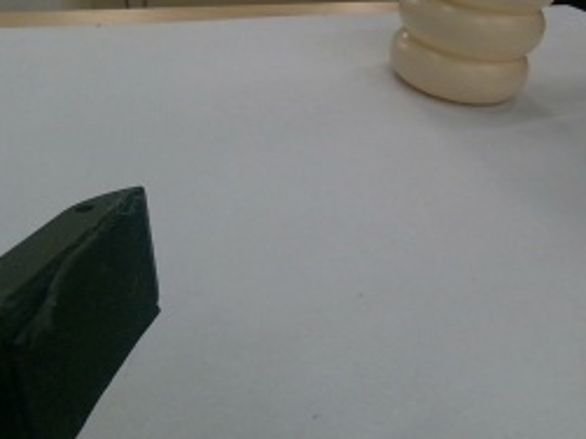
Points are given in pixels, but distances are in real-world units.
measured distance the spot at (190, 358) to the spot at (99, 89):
20 centimeters
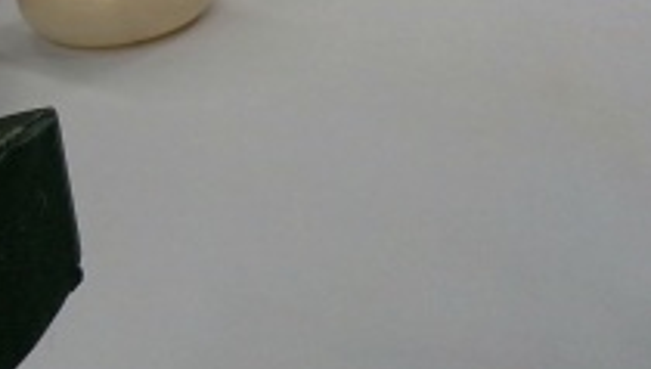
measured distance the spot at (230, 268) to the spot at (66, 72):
17 centimeters
